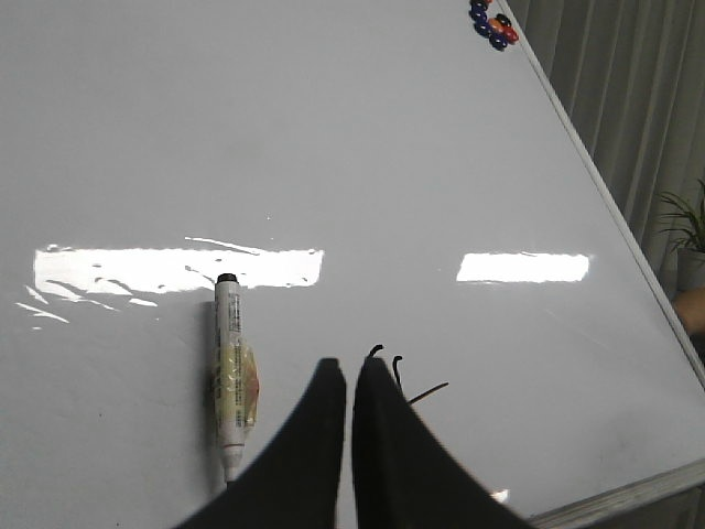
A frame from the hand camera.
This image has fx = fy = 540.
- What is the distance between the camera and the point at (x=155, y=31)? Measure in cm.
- Measured from the camera, the point at (x=155, y=31) is 45 centimetres away.
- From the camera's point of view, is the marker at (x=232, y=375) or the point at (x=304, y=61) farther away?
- Of the point at (x=304, y=61) and the marker at (x=232, y=375), the one farther from the camera is the point at (x=304, y=61).
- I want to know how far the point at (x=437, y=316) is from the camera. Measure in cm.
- The range from the camera to the point at (x=437, y=316) is 45 centimetres.
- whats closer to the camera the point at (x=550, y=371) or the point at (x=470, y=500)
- Weighing the point at (x=550, y=371) against the point at (x=470, y=500) for camera distance, the nearer is the point at (x=470, y=500).
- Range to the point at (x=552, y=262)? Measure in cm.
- From the lens, the point at (x=552, y=262) is about 56 centimetres away.
